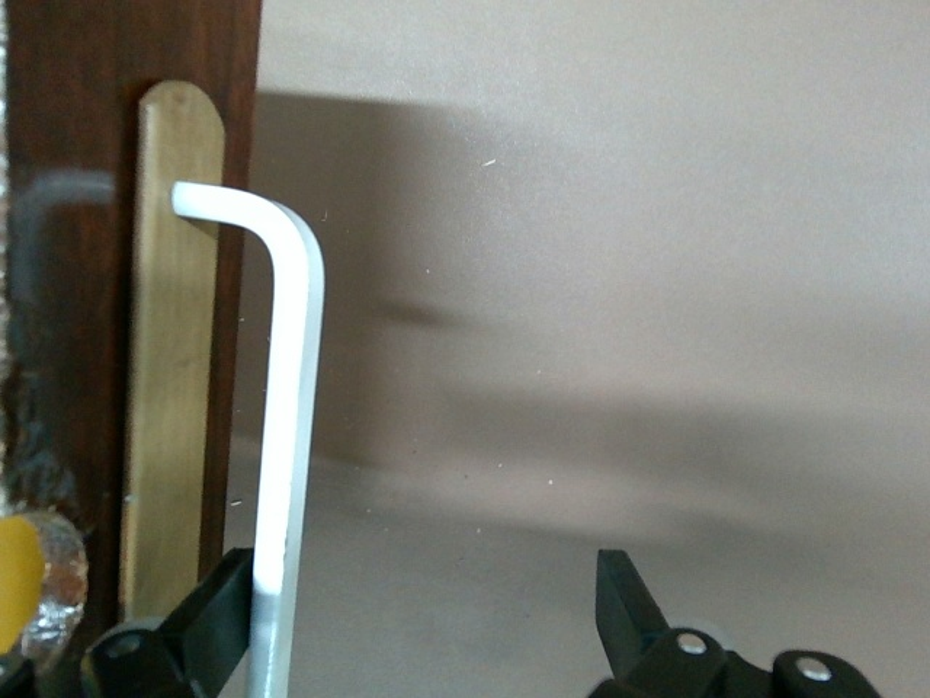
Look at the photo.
To line the gripper up with the handle, it should move 29 millimeters left and 91 millimeters up.
Seen from the camera, the handle lies at a depth of 121 millimeters.
